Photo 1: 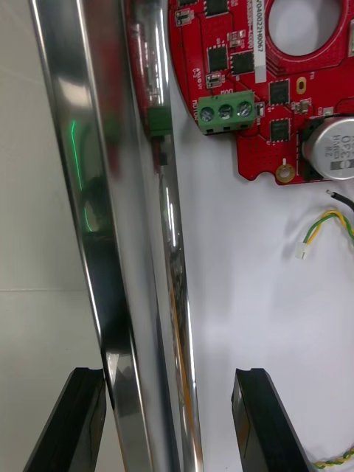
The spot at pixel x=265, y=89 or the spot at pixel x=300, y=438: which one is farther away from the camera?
The spot at pixel x=300, y=438

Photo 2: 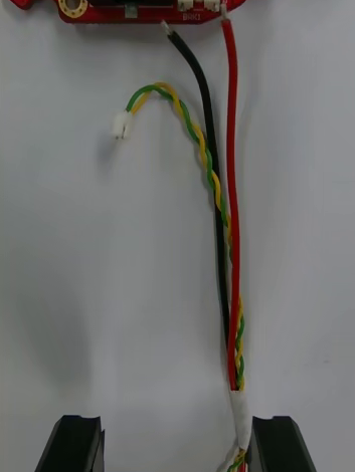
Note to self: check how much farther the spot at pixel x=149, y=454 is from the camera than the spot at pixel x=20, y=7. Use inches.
Around 2 inches

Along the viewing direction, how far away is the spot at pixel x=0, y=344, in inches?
Around 4 inches

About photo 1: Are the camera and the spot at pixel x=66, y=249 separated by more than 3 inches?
Yes

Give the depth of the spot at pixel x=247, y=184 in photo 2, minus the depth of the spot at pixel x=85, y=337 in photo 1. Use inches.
-1 inch

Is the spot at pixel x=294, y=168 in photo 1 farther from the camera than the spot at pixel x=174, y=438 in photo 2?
No

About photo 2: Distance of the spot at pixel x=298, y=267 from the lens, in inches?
Around 4 inches

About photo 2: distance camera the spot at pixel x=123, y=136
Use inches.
Around 4 inches

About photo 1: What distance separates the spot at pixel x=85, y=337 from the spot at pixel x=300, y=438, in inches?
Around 5 inches

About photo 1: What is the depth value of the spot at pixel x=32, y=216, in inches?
Around 4 inches

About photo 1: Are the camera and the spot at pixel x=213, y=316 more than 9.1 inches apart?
No

